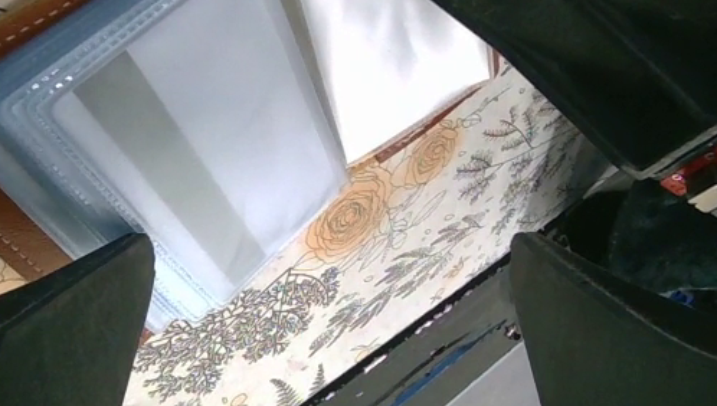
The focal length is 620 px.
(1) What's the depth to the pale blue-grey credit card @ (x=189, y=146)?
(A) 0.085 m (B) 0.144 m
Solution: (B)
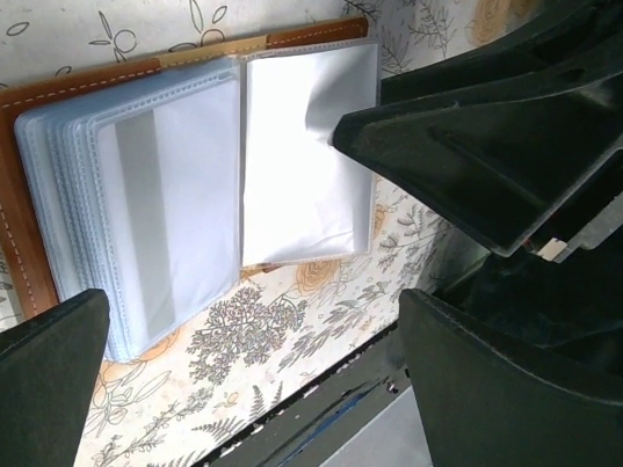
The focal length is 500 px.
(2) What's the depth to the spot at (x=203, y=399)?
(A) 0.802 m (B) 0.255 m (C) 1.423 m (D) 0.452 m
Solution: (B)
